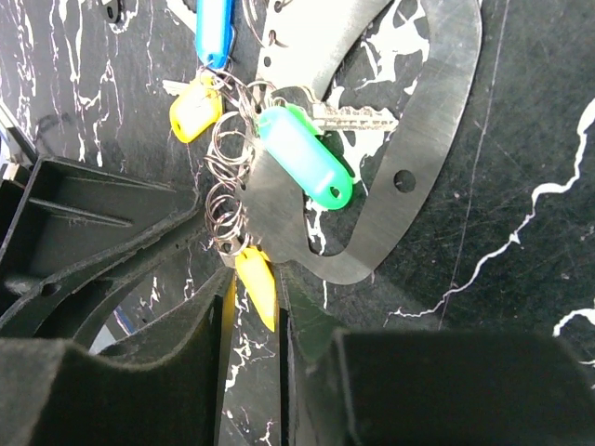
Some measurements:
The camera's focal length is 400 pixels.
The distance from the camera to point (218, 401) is 5 in.
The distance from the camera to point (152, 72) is 9 in.
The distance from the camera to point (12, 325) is 7 in.
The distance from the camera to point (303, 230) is 7 in.
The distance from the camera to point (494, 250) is 5 in.
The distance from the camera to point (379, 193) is 6 in.
